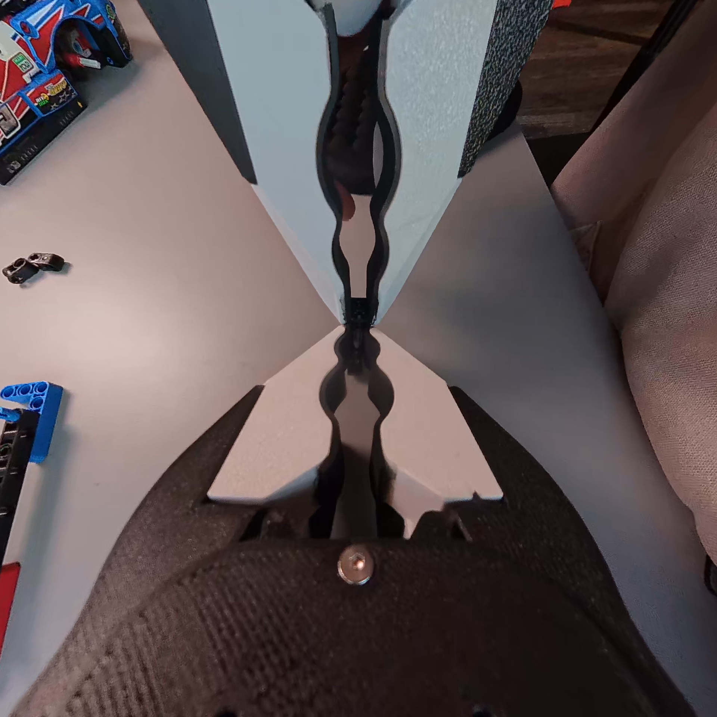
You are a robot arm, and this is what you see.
Could you check if the small black connector at (358,309) is closer to the camera than 0.2 m? Return a boolean.
True

Depth estimate for the silver screw at (354,568), please. Round it.
Depth: 0.05 m.

Quick one: depth of the grey table at (155,311)? Round it.
Approximately 0.18 m.

How far is the surface at (167,433) from me, looking through this camera? Round it.
The camera is 0.15 m from the surface at (167,433).

the camera and the surface at (382,1) more than 0.16 m apart? Return a boolean.
False

If you stretched a string from the grey table at (155,311) straight to the silver screw at (354,568), how long would it be? Round it.
My estimate is 0.19 m.

what depth is the surface at (592,210) at
Round it.
0.20 m.

